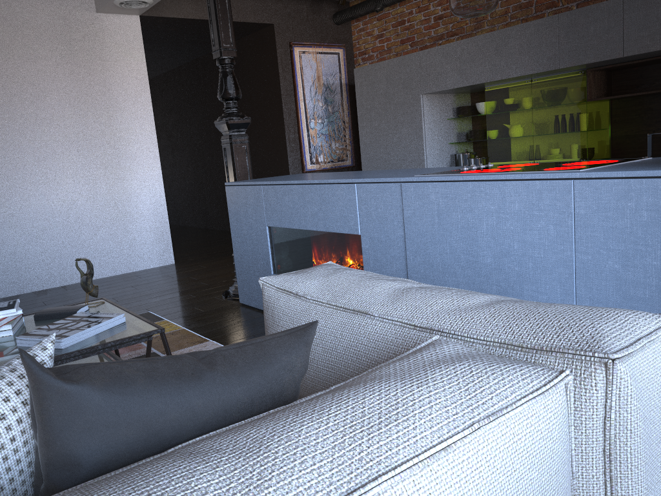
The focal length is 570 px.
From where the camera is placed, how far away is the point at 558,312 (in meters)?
1.00

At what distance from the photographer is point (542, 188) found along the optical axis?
194 centimetres

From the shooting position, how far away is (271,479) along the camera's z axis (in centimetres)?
60

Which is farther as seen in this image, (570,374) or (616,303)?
(616,303)

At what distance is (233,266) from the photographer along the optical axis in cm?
540

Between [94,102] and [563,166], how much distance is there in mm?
4485

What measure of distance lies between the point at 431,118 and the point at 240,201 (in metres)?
2.53

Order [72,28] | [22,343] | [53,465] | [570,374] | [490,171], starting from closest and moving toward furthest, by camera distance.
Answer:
[53,465], [570,374], [22,343], [490,171], [72,28]

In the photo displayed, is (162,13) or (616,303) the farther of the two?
(162,13)

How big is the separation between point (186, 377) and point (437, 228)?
1718 millimetres

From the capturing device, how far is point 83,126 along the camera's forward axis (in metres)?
5.23

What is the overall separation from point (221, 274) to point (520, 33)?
3144mm

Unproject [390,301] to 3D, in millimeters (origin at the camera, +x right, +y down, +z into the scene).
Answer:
(133, 110, 1257)

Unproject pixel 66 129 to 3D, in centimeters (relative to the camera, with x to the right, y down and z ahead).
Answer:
(-237, -110, 515)

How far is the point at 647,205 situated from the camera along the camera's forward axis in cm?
168

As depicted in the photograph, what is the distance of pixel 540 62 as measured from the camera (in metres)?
4.34

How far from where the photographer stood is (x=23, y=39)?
4.89 metres

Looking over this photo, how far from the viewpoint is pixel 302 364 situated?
0.93 meters

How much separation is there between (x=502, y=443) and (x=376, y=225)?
198 centimetres

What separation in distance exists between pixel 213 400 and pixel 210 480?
0.65ft

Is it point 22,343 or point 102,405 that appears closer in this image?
point 102,405

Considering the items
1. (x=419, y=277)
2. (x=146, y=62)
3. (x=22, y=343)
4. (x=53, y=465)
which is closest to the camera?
(x=53, y=465)

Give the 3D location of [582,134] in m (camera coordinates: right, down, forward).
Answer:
(1.99, -0.92, 4.52)
